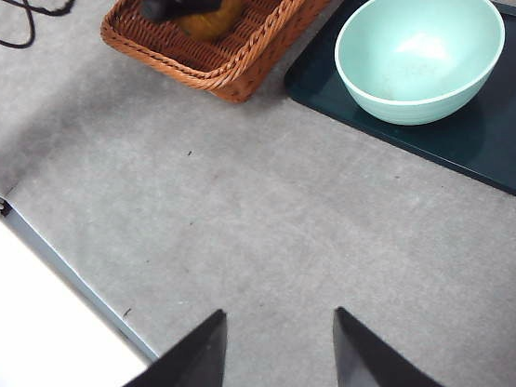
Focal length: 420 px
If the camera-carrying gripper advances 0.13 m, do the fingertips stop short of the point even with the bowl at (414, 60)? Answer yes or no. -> yes
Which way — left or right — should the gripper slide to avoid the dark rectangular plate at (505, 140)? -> left
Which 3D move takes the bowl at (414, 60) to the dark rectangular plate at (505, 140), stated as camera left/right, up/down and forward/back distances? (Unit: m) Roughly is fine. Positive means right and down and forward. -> [+0.05, +0.08, -0.05]
